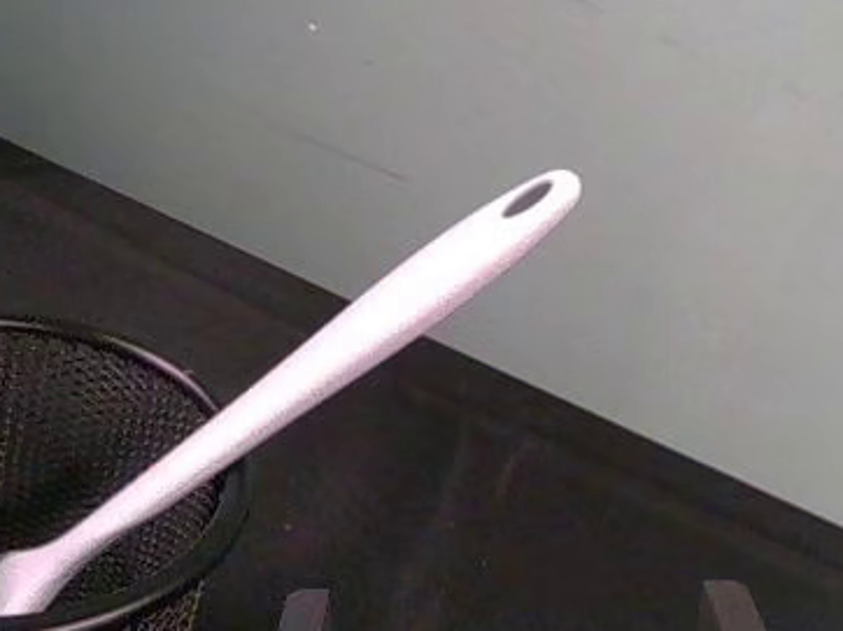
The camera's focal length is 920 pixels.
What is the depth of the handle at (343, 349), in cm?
18.5
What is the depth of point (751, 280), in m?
0.698
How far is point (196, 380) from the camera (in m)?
0.204
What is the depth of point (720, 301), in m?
0.711
